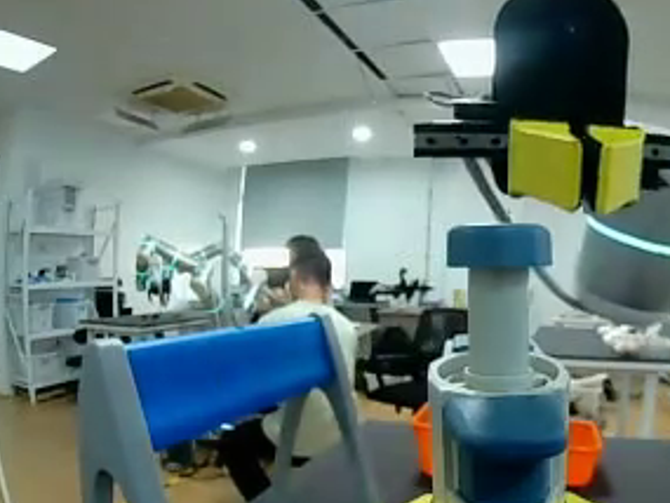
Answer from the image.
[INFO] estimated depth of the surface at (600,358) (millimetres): 1788
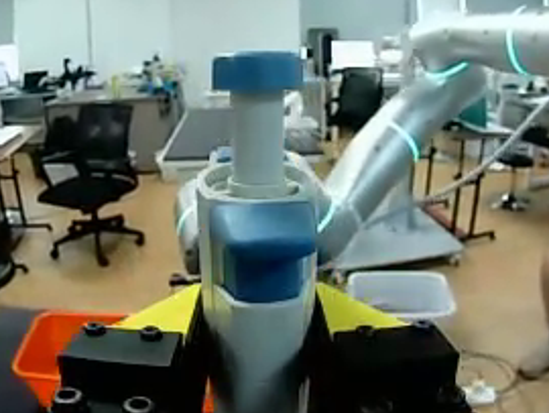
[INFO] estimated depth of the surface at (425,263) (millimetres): 2434
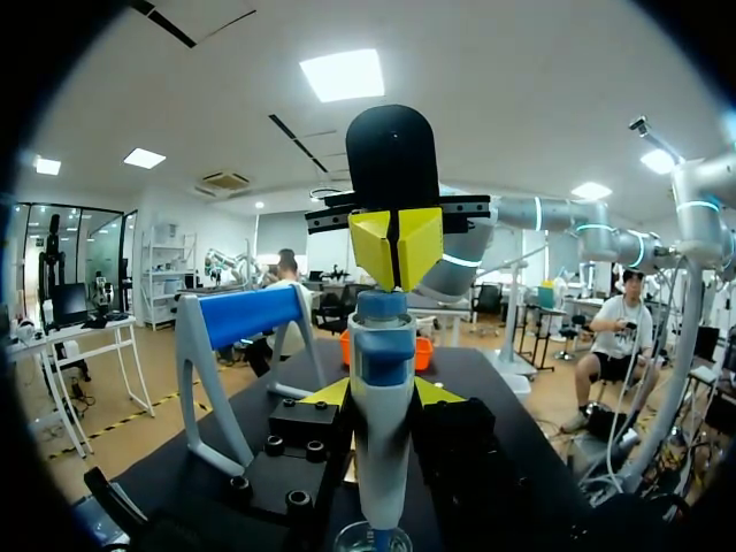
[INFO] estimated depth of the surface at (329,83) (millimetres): 1424
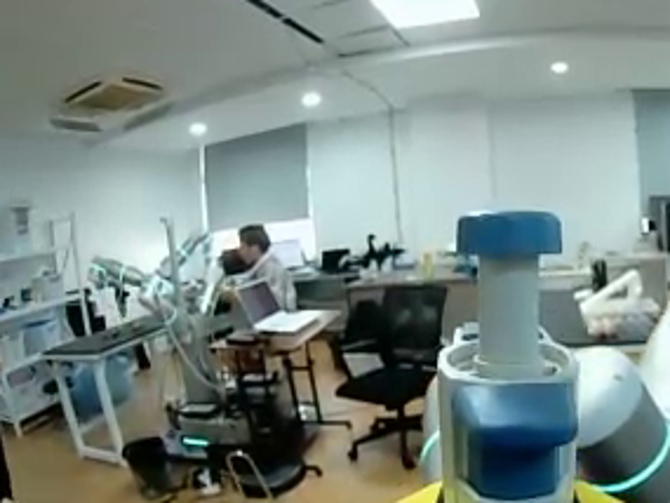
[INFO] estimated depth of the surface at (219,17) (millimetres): 2877
